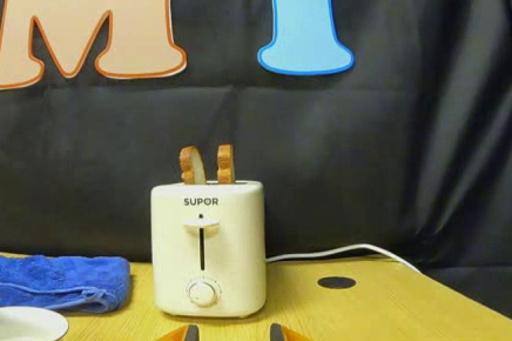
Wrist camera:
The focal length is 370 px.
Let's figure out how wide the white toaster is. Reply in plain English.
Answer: Something like 12.3cm.
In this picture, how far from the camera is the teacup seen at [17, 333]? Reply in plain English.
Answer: The depth is 22.6cm.
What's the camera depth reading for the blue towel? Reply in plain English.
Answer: The camera is 41.4cm from the blue towel.
